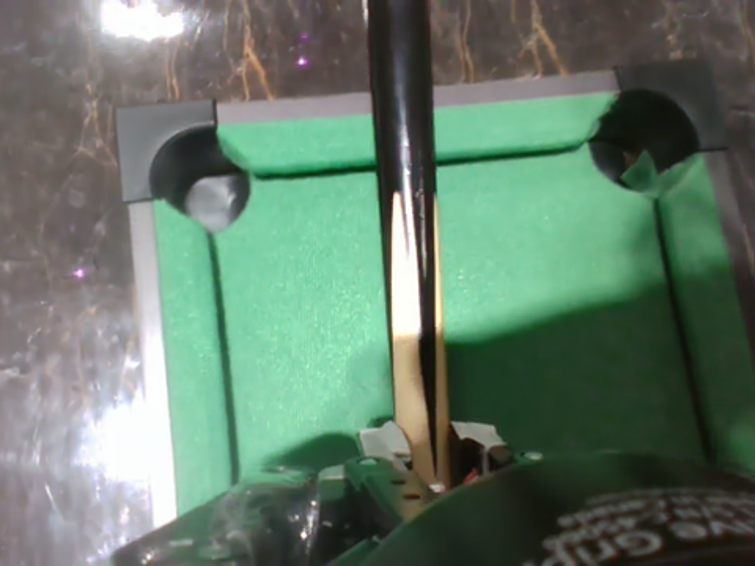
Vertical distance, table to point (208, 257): 2.7in.
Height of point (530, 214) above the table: 2.2in.
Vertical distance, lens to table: 12.9in.
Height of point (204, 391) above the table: 2.9in.
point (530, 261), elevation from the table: 2.2in.
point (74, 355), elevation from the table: 0.0in.
